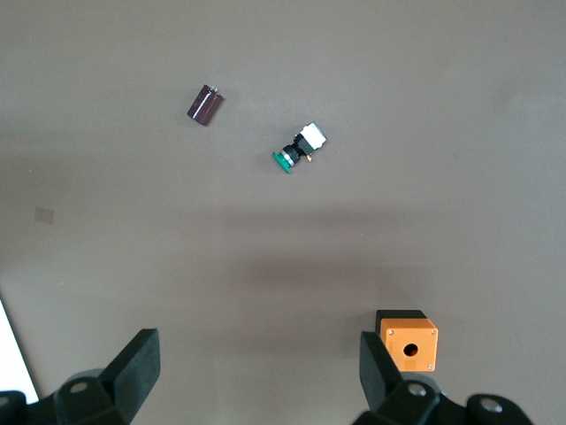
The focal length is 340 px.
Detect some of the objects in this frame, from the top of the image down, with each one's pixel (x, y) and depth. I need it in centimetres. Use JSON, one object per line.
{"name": "dark brown cylindrical capacitor", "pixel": [208, 100], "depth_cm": 48.9}
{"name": "orange control box", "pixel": [411, 343], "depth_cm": 51.2}

